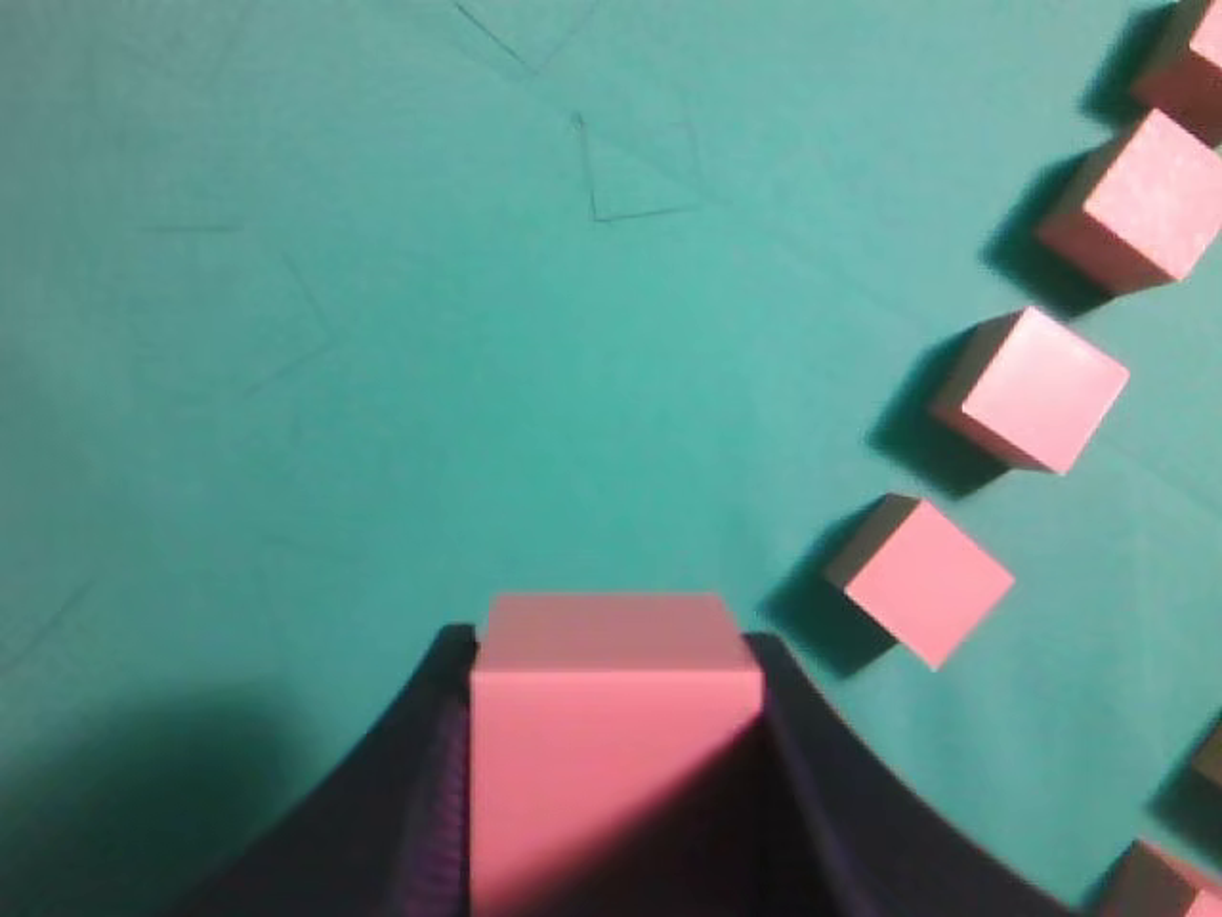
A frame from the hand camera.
<question>Hey, can you tell me if the pink cube at (909, 568) is narrower than 3 inches?</question>
<answer>yes</answer>
<question>The pink cube at (909, 568) doesn't move. Which way, right or left, does the sharp-edged matte cube at (1177, 81) need to travel in the image to reach it?</question>
<answer>left</answer>
<question>To get to the sharp-edged matte cube at (1177, 81), does the pink cube at (909, 568) need to travel up or down in the frame?</question>
<answer>up</answer>
